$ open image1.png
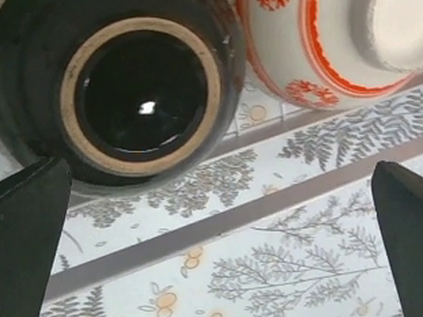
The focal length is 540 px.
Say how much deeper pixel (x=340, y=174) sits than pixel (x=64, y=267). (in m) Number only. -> 0.056
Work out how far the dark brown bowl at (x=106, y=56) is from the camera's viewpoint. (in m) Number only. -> 0.162
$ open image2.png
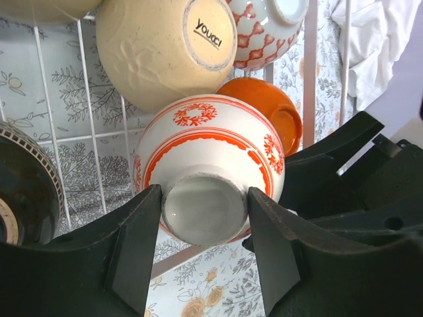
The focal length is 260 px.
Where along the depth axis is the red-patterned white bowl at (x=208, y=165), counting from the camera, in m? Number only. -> 0.141
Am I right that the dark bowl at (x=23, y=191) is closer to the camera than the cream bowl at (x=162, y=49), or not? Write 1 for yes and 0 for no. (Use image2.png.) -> 1
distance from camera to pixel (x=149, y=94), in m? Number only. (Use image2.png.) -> 0.180
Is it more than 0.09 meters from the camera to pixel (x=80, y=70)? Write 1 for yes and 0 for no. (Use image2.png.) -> 1
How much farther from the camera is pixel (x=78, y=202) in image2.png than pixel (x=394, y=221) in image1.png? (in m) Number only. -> 0.101
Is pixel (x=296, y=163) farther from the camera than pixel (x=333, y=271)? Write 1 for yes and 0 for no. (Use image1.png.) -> 0
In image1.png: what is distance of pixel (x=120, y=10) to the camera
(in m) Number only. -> 0.163
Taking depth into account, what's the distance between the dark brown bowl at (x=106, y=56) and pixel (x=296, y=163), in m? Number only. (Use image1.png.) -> 0.208
